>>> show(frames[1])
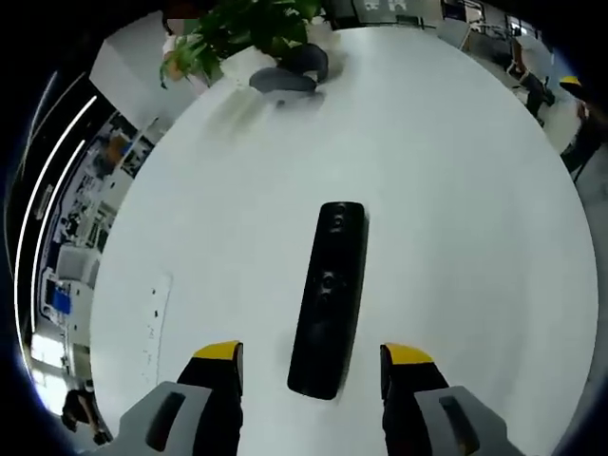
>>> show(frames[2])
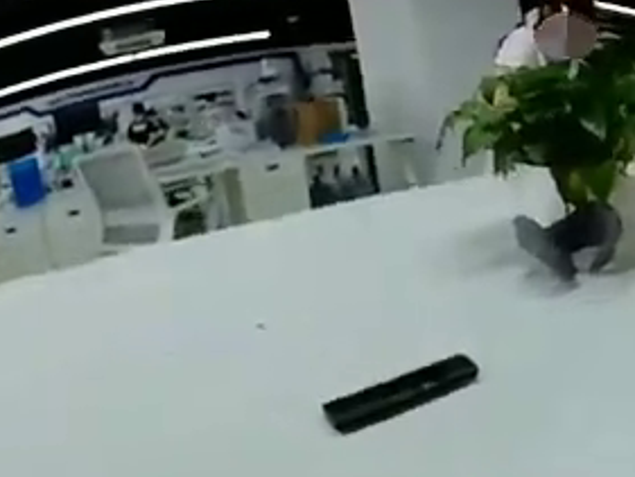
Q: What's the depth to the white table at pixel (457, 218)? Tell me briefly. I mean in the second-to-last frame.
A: Depth: 0.138m.
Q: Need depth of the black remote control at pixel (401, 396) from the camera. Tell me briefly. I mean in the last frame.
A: 0.401m, roughly.
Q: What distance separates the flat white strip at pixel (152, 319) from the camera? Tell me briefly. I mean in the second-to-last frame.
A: Looks like 0.200m.
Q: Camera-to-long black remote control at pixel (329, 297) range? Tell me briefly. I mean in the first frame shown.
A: Around 0.136m.
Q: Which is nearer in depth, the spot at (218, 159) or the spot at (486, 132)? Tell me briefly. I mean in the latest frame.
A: The spot at (486, 132).
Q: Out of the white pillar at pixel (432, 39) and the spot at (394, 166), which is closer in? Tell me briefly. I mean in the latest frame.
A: Looks like the white pillar at pixel (432, 39).
